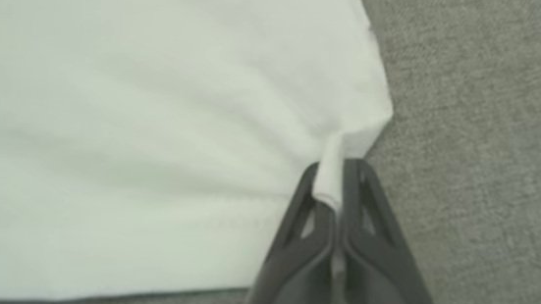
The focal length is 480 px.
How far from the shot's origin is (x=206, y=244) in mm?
100

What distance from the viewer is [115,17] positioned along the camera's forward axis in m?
0.116

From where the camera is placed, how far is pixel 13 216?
0.105 m

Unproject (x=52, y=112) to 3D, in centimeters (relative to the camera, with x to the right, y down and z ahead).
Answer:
(-4.7, -0.9, 10.9)

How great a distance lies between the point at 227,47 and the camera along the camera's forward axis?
0.111m

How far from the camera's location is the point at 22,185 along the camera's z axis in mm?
106

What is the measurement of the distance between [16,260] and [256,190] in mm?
50

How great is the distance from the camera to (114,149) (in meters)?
0.106

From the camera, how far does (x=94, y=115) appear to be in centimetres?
10.8

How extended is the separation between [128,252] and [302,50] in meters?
0.057

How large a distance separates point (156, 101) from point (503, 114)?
0.076 meters

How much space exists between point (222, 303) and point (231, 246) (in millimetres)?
11

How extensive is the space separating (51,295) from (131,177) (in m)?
0.027

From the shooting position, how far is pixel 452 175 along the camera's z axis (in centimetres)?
9.7

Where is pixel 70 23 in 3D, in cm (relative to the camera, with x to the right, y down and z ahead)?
(-4.6, -3.0, 11.6)

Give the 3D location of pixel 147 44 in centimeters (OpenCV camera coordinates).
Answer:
(-2.8, -2.4, 11.3)

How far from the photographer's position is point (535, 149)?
9.7 cm
